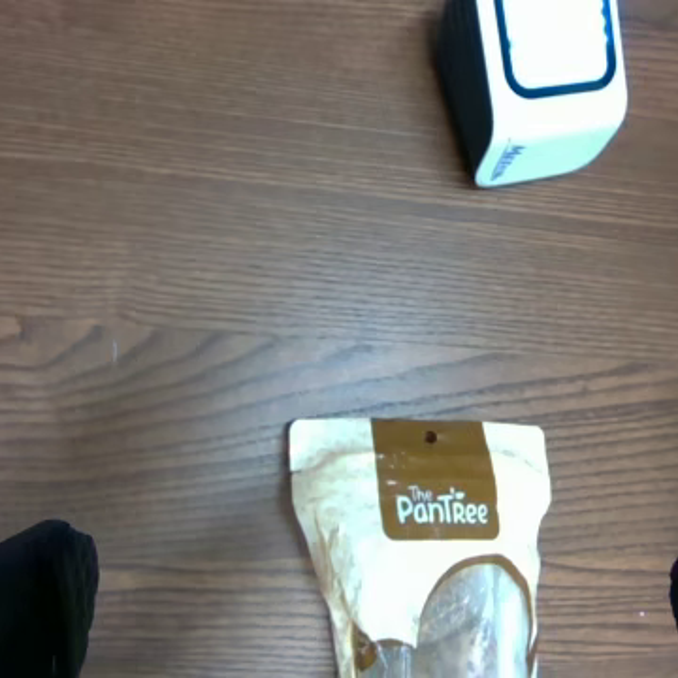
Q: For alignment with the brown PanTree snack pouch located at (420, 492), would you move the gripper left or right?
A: Looks like right.
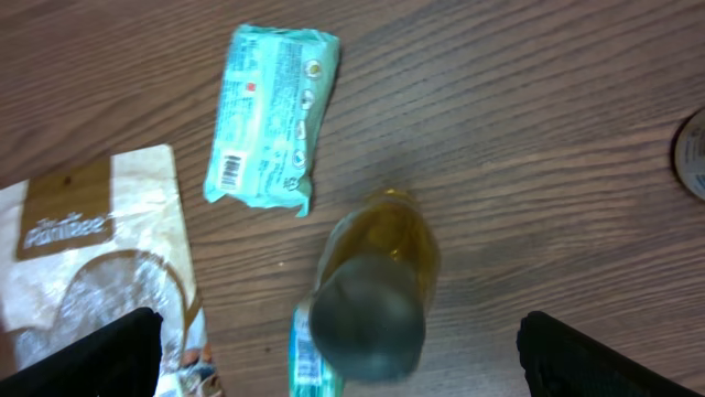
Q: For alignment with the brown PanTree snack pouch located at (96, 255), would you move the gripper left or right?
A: Looks like left.
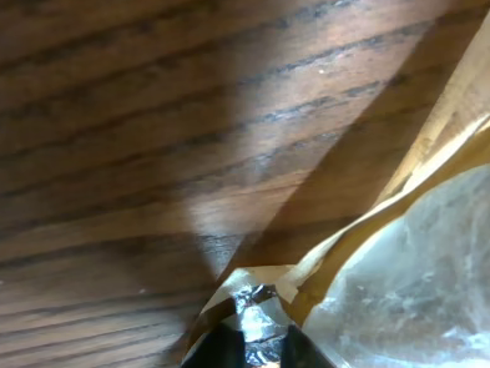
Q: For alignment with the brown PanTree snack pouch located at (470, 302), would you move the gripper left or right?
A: Looks like right.
